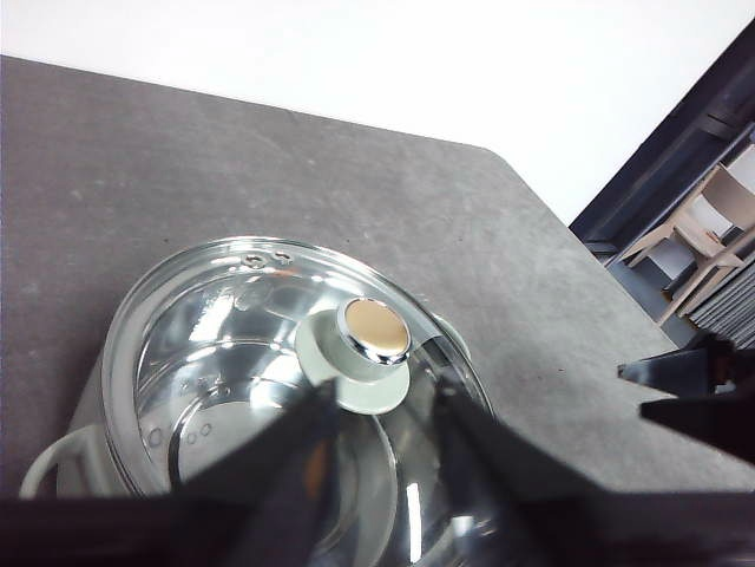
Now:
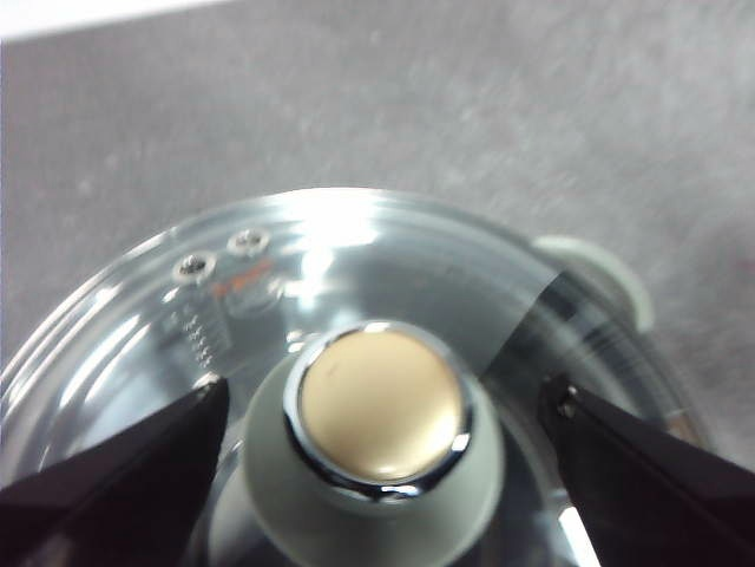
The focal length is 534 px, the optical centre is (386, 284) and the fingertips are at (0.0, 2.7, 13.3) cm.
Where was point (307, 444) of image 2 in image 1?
[349, 333]
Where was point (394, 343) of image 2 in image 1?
[383, 310]
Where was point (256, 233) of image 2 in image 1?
[286, 253]
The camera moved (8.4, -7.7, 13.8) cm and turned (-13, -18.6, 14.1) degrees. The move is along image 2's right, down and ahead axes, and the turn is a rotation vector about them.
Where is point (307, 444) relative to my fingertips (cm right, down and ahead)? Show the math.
In image 1: (349, 333)
Lens distortion: small
Without the rotation = (349, 333) rotated by (13, 18.6, -14.1) degrees = (523, 197)
Shift in y = 197 - 444 = -247 px
Pixels from centre = 197 - 284 = -87 px
Depth = (focal length * move down - pixels from centre * move ahead) / shift = (534 * (-7.7) - (-87) * 13.8) / (-247) = (-4111.8 - (-1200.6)) / (-247) = -2911.2 / (-247) = 11.8 cm
Right of the camera = (x - centre x) * depth / focal length = (307 - 386) * 11.8 / 534 = -1.7 cm
Down from the camera = (y - centre y) * depth / focal length = (444 - 284) * 11.8 / 534 = 3.5 cm
From the fingertips = (right, down, depth) - fingertips = (-1.7, 3.5, 11.8) - (0.0, 2.7, 13.3) = (-1.7, 0.8, -1.5) cm
Is that point where the fingertips would close? yes
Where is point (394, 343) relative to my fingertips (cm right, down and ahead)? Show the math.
In image 1: (383, 310)
Lens distortion: small
Without the rotation = (383, 310) rotated by (13, 18.6, -14.1) degrees = (554, 163)
Shift in y = 163 - 343 = -180 px
Pixels from centre = 163 - 284 = -121 px
Depth = (focal length * move down - pixels from centre * move ahead) / shift = (534 * (-7.7) - (-121) * 13.8) / (-180) = (-4111.8 - (-1669.8)) / (-180) = -2442 / (-180) = 13.6 cm
Right of the camera = (x - centre x) * depth / focal length = (394 - 386) * 13.6 / 534 = 0.2 cm
Down from the camera = (y - centre y) * depth / focal length = (343 - 284) * 13.6 / 534 = 1.5 cm
From the fingertips = (right, down, depth) - fingertips = (0.2, 1.5, 13.6) - (0.0, 2.7, 13.3) = (0.2, -1.2, 0.3) cm
Is that point where the fingertips would close? maybe
